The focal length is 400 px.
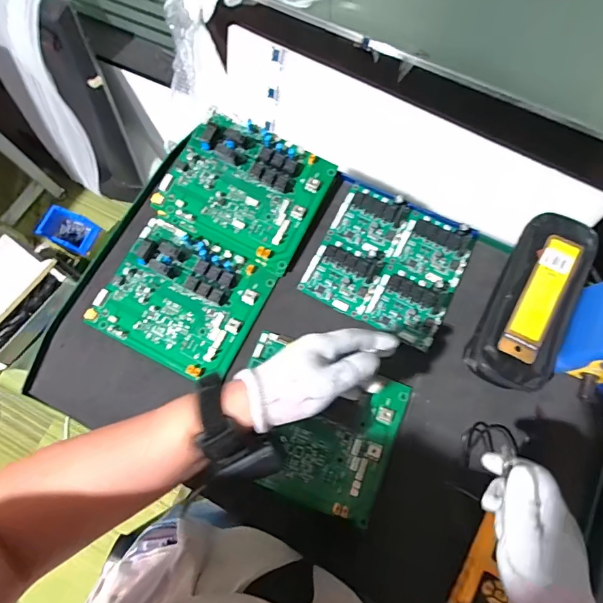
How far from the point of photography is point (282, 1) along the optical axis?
77.9cm

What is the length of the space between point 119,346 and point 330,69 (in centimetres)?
67.7

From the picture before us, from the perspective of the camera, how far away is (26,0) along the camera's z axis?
37.30 inches

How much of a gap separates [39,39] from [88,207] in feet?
2.094

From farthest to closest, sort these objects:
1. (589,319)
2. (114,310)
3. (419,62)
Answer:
1. (419,62)
2. (114,310)
3. (589,319)

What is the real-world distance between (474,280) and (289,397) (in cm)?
34.6

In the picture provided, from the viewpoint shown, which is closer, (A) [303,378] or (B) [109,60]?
(A) [303,378]

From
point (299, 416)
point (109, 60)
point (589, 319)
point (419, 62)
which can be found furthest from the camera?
point (109, 60)

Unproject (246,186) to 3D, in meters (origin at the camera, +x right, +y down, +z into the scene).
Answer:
(-0.075, -0.158, 0.552)

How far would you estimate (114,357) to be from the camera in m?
0.528

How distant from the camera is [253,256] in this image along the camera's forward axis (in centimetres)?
55.6

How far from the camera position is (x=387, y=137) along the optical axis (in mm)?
926

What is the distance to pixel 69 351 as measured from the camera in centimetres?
52.2

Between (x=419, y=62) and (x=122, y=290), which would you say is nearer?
(x=122, y=290)

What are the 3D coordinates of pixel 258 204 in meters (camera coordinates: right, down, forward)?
(-0.058, -0.133, 0.552)

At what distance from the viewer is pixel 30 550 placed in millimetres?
269

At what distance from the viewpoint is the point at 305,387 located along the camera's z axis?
1.057ft

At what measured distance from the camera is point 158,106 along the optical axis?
1.249m

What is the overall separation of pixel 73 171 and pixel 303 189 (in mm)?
1267

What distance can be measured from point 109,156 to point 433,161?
40.94 inches

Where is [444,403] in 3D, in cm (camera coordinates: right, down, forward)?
(17.7, 12.7, 49.8)

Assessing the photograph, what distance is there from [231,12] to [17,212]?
1.090 meters

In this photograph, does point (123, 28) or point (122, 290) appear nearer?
point (122, 290)
